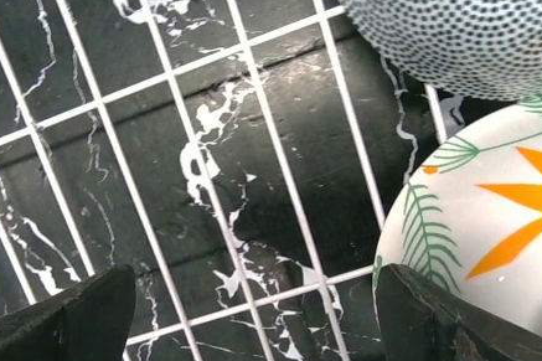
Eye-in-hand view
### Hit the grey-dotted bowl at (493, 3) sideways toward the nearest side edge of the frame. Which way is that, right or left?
right

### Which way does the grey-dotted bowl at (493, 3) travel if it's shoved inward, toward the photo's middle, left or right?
left

